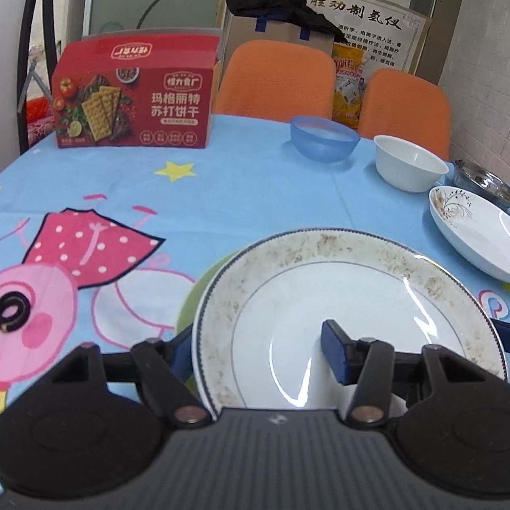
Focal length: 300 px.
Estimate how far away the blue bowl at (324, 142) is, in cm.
39.7
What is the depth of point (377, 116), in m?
0.903
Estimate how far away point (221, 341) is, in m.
0.138
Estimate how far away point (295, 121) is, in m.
0.407
